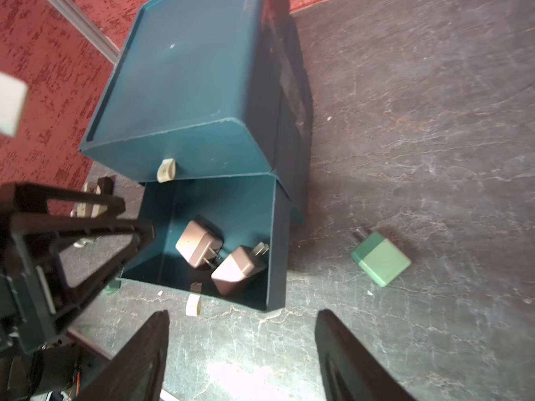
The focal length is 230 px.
Would a leftward swipe starting at the pinkish beige plug at x=199, y=245, as seen by the camera, head toward the green plug at x=377, y=255?
A. no B. yes
=> A
When the gripper slides sideways to push the green plug at x=377, y=255, which side of the gripper leads, left or right, from the camera's view?
A. left B. right
=> B
